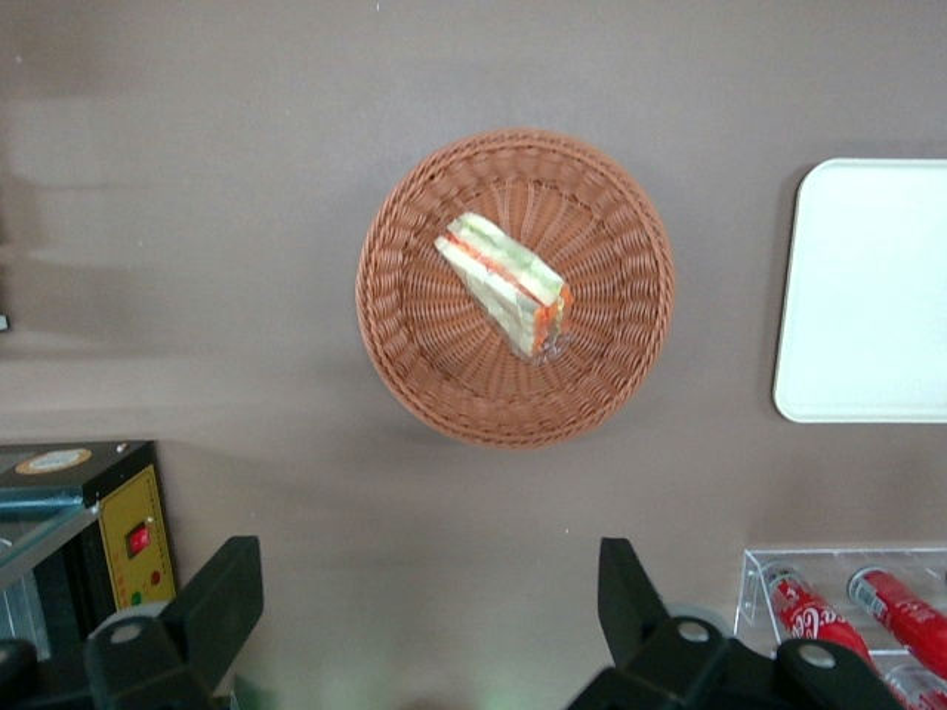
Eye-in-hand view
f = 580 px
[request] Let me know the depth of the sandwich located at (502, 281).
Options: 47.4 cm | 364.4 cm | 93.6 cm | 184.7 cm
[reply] 47.4 cm
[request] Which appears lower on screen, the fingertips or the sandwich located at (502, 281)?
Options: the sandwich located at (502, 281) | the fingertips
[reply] the fingertips
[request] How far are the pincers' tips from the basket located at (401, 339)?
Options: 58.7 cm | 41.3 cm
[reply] 41.3 cm
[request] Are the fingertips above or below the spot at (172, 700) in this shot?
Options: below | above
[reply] above
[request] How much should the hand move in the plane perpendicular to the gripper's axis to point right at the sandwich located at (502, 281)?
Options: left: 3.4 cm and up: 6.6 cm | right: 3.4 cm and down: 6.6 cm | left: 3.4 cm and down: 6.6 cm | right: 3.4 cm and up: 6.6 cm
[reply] right: 3.4 cm and up: 6.6 cm
